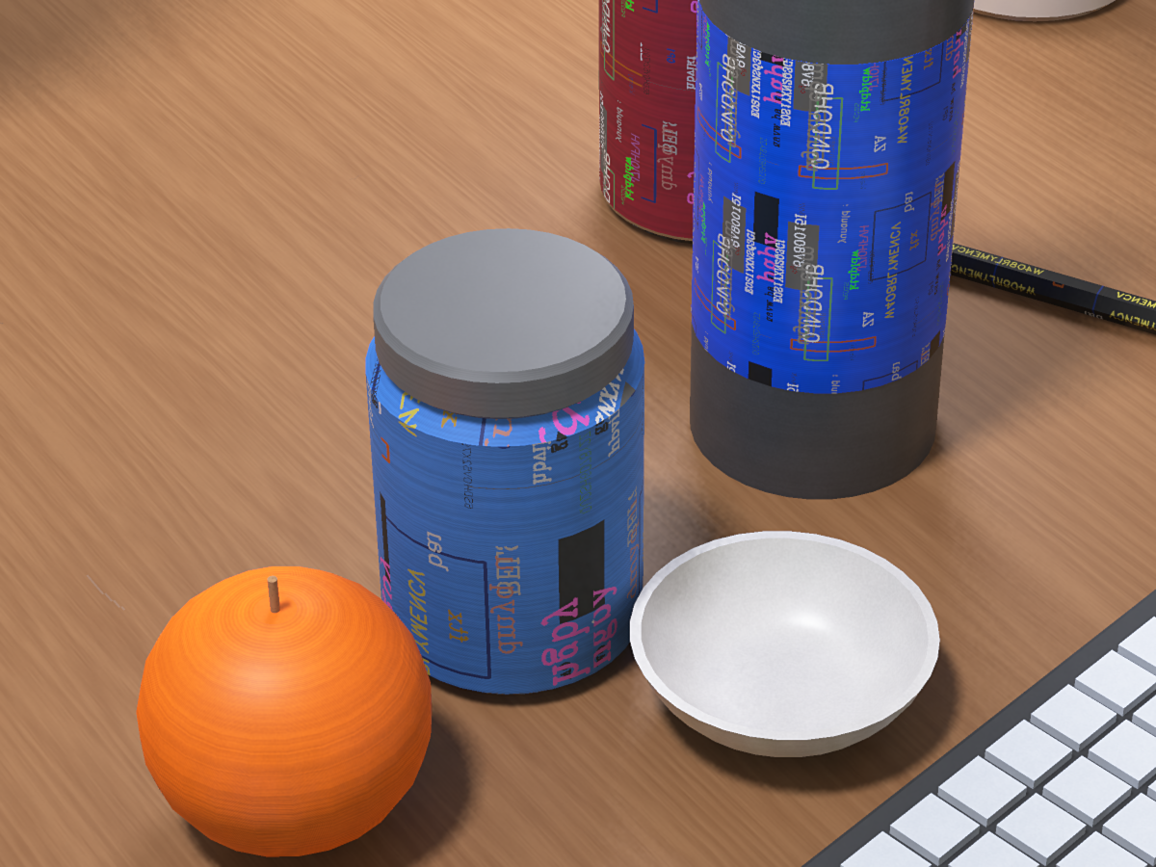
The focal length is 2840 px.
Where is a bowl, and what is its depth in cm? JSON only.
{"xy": [784, 642], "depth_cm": 79.3}
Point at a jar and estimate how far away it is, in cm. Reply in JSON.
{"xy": [509, 458], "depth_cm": 72.4}
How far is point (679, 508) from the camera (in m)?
0.845
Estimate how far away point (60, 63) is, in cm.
104.9
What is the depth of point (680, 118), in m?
0.919
